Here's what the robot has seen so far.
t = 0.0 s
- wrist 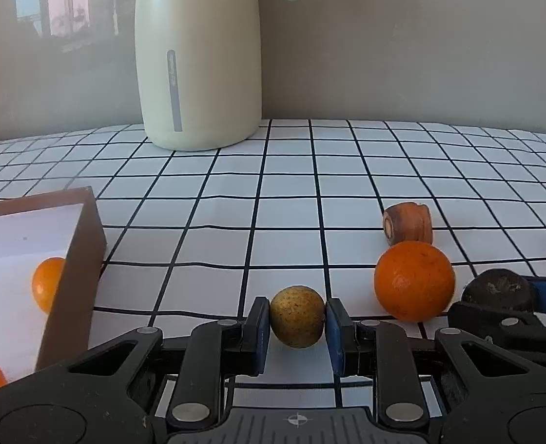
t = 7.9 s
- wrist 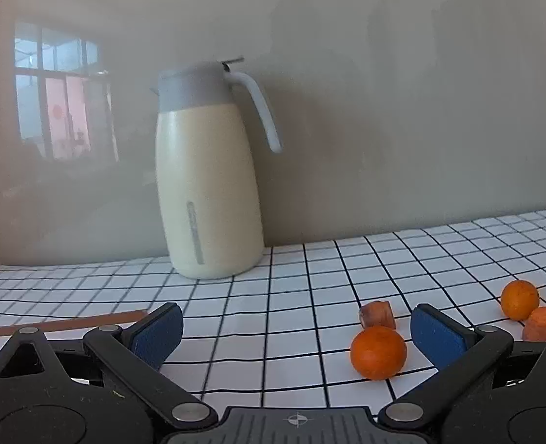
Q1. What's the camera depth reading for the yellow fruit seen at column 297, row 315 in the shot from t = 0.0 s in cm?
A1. Estimated at 13.5 cm.

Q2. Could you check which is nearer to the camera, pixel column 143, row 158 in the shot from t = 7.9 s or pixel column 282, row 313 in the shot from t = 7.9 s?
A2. Pixel column 282, row 313 in the shot from t = 7.9 s, I think.

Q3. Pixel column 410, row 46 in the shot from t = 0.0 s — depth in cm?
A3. 39.3 cm.

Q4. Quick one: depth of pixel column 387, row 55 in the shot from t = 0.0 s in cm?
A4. It's about 40.2 cm away.

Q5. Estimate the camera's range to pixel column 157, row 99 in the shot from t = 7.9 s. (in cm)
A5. Estimated at 51.9 cm.

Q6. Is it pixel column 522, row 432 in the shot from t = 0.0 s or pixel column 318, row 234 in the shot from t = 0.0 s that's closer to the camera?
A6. Pixel column 522, row 432 in the shot from t = 0.0 s is closer.

